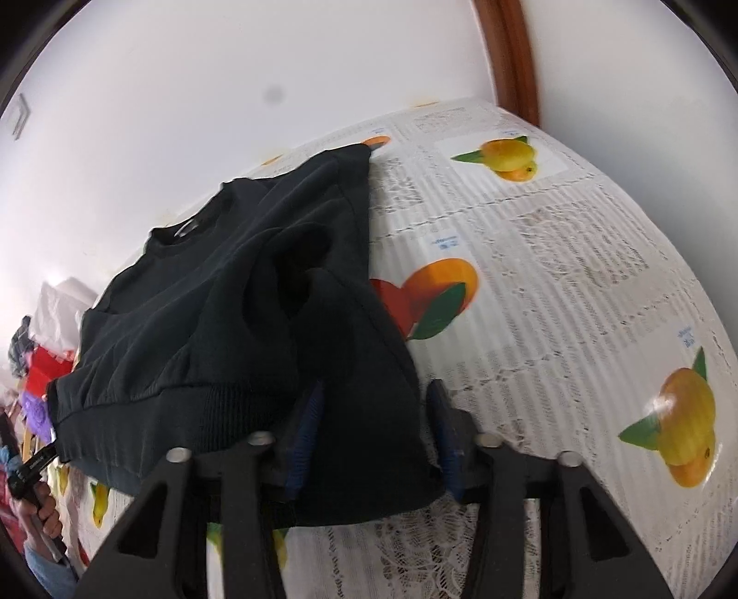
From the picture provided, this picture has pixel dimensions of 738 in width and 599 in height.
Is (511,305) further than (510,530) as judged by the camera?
Yes

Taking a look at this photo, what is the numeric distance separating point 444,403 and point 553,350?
6.6 cm

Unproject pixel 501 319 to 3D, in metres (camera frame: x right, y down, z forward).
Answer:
(0.065, 0.003, 0.137)

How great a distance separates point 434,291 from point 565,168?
0.568 feet

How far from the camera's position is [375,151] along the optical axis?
0.924 ft

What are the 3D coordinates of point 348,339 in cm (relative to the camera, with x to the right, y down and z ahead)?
(-1.1, 1.2, 12.8)

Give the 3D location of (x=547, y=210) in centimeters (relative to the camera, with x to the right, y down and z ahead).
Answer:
(12.1, -7.1, 16.4)

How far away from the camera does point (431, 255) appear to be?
0.174 meters

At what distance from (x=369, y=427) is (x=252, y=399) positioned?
1.90 inches

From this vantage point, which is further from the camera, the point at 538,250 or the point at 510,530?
the point at 538,250

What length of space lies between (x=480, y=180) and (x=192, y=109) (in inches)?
16.03

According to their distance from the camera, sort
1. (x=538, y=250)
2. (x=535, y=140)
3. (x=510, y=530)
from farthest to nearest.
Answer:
1. (x=535, y=140)
2. (x=538, y=250)
3. (x=510, y=530)

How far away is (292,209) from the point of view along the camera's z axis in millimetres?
206

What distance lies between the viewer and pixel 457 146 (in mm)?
241

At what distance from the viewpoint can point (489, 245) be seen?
164mm

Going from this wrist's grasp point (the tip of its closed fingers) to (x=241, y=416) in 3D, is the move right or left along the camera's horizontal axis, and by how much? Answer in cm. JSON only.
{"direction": "left", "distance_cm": 5.3}

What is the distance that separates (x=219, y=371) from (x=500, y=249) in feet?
0.537

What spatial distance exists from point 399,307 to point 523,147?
0.206m

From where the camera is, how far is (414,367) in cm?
12.7

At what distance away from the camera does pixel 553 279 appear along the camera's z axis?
137 mm

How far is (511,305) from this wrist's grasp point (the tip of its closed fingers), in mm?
83

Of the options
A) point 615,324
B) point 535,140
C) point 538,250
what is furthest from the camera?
point 535,140

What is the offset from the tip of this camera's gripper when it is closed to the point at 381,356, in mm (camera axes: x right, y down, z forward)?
(2, -17, -6)

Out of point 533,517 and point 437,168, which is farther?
point 437,168

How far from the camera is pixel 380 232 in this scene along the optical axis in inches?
7.90

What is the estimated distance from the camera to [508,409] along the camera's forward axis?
0.370 ft

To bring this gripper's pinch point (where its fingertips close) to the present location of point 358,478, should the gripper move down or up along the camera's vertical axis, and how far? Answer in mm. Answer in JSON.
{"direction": "down", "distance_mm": 28}
